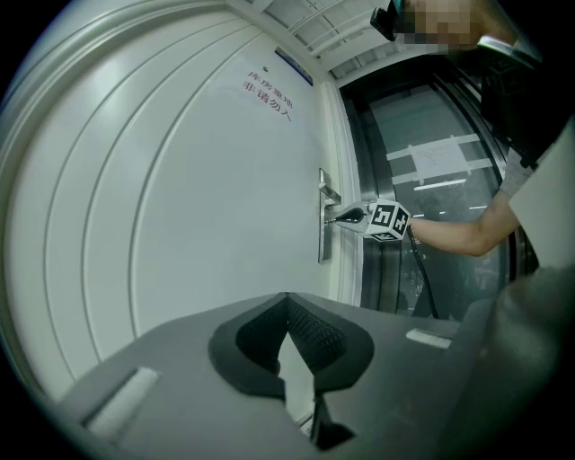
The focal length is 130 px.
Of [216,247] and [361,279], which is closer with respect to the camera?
[216,247]

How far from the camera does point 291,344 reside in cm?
29.0

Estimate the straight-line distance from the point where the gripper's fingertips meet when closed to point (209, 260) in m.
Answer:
0.167

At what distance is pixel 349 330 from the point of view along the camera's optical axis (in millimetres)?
55

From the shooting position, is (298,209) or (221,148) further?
(298,209)

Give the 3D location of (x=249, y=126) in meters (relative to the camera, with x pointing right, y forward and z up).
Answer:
(-0.090, 0.271, 0.240)

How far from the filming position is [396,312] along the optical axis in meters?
0.549

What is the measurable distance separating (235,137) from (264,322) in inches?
12.67

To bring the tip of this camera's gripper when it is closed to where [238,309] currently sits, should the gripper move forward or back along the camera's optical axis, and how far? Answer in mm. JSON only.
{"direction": "back", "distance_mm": 34}

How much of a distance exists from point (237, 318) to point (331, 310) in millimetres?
58

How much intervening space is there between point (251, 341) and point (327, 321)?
0.150ft

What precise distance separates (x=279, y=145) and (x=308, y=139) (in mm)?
169

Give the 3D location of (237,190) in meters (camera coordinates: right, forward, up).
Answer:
(-0.096, 0.249, 0.072)

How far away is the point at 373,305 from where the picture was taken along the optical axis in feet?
2.066

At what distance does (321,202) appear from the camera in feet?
1.458

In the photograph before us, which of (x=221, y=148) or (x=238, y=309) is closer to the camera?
(x=238, y=309)

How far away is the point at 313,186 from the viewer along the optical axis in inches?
16.78

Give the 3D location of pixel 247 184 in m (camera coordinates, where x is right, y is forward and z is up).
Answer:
(-0.082, 0.264, 0.087)

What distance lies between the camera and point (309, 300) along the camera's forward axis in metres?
0.091

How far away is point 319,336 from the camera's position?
0.067 meters

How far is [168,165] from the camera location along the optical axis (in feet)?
0.536

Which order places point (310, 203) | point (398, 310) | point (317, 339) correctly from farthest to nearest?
point (398, 310), point (310, 203), point (317, 339)

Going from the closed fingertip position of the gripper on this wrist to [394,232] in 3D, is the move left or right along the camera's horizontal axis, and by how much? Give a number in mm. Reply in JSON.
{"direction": "right", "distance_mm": 221}

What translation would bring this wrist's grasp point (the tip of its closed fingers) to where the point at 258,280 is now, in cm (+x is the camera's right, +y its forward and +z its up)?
(-6.8, 15.4, -5.7)

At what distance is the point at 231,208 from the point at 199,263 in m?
0.111

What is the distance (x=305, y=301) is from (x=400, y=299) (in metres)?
0.833

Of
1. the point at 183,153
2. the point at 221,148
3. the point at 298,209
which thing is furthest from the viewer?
the point at 298,209
